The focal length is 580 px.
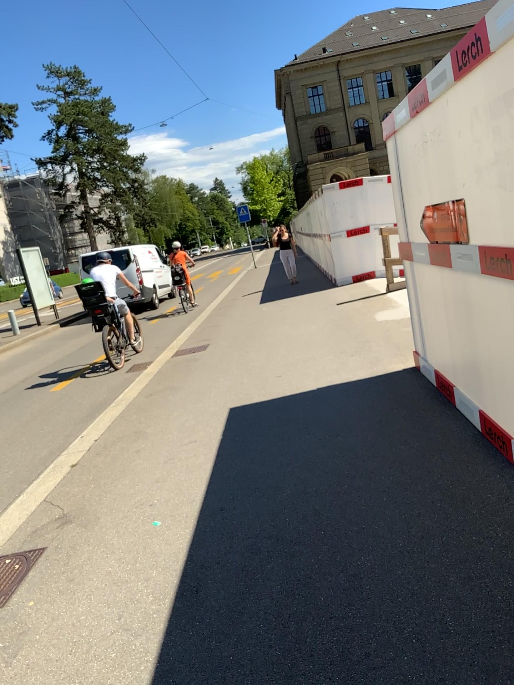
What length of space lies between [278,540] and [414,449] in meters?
1.13

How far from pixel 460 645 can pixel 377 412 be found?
93.4 inches

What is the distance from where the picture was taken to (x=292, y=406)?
472 centimetres

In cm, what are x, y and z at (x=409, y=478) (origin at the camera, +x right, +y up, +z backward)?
(81, -74, -306)

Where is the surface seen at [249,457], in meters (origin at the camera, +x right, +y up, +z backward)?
(-0.06, -0.78, -3.83)

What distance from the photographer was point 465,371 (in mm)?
3510

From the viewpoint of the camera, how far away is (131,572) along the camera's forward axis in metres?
2.73

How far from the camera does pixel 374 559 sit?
2.42 meters

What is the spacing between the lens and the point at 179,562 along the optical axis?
2740 millimetres

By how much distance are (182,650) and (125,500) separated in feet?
5.25

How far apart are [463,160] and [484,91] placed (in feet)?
1.57

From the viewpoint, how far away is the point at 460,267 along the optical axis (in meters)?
3.21

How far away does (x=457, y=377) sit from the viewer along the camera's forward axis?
12.1ft

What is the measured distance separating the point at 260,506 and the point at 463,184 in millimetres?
2007

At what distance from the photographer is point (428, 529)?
101 inches

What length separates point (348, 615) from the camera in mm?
2119

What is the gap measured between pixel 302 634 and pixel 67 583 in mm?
1286

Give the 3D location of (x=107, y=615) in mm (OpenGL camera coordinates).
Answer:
(-640, -1166, -2438)
